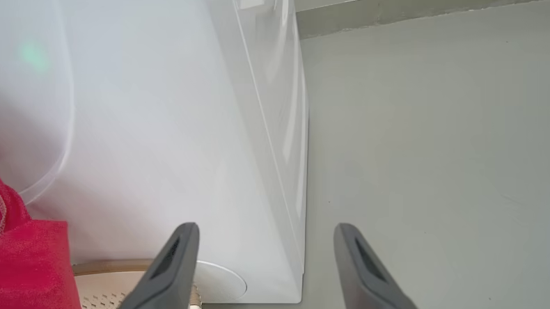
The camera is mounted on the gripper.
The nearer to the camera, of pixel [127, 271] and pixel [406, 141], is pixel [127, 271].
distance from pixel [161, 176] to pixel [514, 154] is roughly 537mm
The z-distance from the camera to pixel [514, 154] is 545mm.
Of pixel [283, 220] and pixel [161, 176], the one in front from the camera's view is pixel [161, 176].
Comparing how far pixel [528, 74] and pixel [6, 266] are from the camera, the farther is pixel [528, 74].
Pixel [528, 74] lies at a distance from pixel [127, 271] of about 773mm.
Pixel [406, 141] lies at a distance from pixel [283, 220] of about 380mm.
